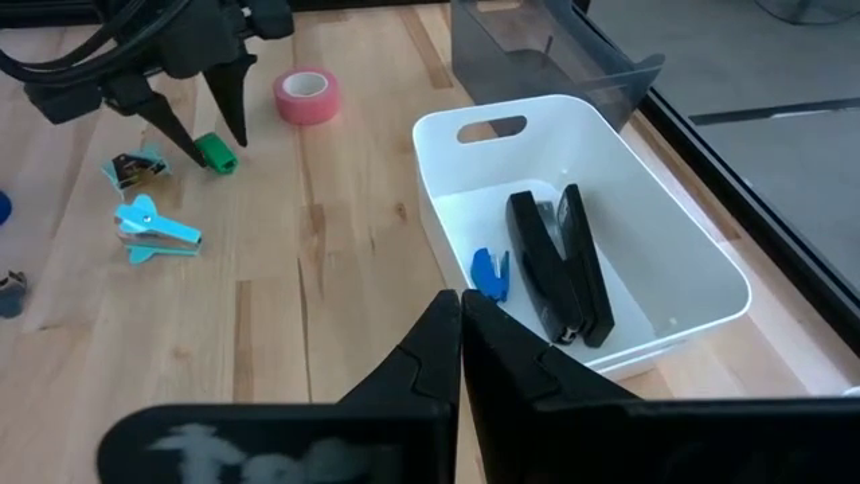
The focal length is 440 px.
Which side of the black stapler, right or left from the camera's view, is nearer to the cyan staple remover at (159,225) for a hand to reach in?

left

Is the strip of image to the left of the cyan staple remover at (159,225) wider than the strip to its right?

no

If the small green toothed staple remover at (214,152) and the black stapler were accidentally swapped, on which side of the small green toothed staple remover at (214,152) would the black stapler then be, left or right?

left

If the robot collected items in top-down order as shown in the photo, which of the pink tape roll or the black stapler would be collected earlier?

the pink tape roll

Should a person facing the camera turn right to look at the small green toothed staple remover at (214,152)?

yes

